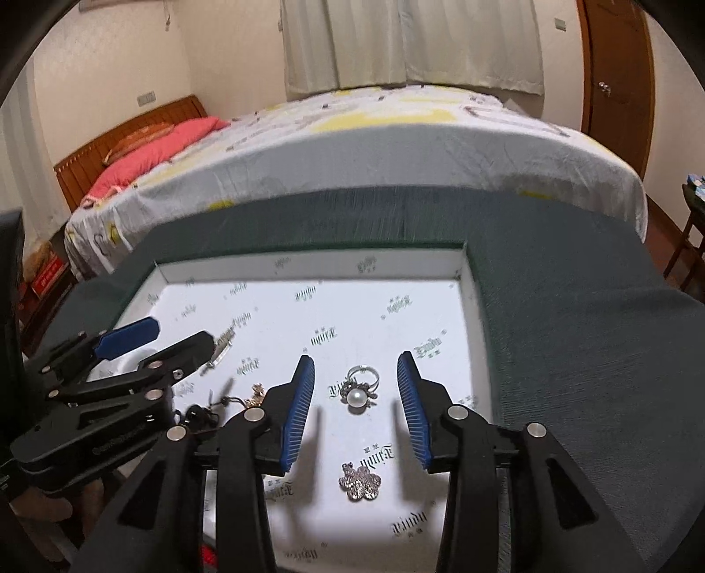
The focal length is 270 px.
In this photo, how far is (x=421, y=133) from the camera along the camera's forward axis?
340 mm

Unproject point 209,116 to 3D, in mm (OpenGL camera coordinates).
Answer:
(-1213, 1472, -1615)

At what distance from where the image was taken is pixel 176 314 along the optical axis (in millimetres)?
233

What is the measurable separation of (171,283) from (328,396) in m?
0.250

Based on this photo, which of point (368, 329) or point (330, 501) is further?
point (368, 329)

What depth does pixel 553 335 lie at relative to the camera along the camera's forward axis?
0.158 meters

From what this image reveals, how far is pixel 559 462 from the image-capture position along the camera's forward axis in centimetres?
4.6

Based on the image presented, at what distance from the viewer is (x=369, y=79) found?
1275 millimetres

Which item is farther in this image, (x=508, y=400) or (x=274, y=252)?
(x=274, y=252)

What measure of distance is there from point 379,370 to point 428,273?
0.287 ft

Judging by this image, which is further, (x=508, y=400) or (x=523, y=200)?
(x=523, y=200)

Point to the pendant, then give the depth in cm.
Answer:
(198, 414), 14.3 cm

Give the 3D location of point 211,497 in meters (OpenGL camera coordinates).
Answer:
(-0.087, -0.121, -0.110)

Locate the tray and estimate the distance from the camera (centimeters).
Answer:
(309, 265), 22.3 centimeters

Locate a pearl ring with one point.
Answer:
(359, 392)

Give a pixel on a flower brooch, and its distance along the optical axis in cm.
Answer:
(359, 483), 11.7 cm

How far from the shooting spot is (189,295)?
24.9 centimetres

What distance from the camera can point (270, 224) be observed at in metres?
0.363

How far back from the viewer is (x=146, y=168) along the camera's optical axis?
2.767 ft

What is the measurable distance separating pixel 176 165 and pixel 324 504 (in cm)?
96.2

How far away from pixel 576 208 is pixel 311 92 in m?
1.748
